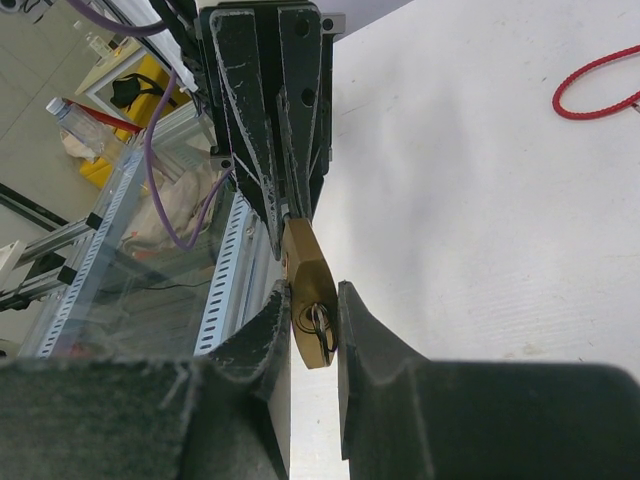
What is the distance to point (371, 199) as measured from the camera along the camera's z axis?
40.8 centimetres

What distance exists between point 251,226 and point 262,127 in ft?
1.00

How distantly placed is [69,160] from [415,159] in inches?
104.07

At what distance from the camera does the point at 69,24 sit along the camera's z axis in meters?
2.52

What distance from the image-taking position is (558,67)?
369 millimetres

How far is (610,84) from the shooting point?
1.082 ft

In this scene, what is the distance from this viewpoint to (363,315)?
0.11m

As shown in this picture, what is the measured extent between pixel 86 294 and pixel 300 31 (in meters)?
0.65

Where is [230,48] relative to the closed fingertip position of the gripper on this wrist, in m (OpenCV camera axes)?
(-0.043, -0.111, 0.037)

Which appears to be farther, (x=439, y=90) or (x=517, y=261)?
(x=439, y=90)

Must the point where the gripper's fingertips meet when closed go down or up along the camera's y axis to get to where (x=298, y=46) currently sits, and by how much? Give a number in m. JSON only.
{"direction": "up", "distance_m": 0.114}

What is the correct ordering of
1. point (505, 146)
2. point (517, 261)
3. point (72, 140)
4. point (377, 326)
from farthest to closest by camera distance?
1. point (72, 140)
2. point (505, 146)
3. point (517, 261)
4. point (377, 326)

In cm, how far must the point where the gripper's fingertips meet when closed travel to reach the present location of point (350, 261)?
23.0

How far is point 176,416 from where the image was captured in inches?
1.24

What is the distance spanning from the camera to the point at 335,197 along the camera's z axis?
0.44 meters

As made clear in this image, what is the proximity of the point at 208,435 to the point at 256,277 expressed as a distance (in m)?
0.41

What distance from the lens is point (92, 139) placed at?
31.19 inches

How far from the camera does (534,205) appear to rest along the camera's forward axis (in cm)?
30.8

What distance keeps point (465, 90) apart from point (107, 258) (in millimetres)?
653

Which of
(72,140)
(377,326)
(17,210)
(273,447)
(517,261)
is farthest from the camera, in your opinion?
(72,140)

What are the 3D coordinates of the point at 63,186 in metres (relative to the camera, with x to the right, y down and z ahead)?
(-1.575, -0.343, 2.353)

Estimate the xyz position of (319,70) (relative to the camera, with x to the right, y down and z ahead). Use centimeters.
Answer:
(-0.1, -8.7, 19.6)

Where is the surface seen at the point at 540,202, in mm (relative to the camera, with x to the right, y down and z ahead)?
(173, -32, 306)

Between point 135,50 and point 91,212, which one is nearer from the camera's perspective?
point 91,212

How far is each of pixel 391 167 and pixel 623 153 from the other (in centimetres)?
19.9

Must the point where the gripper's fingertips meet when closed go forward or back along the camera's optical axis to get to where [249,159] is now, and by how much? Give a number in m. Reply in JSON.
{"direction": "forward", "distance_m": 0.056}

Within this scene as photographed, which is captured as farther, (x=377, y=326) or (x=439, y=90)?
(x=439, y=90)
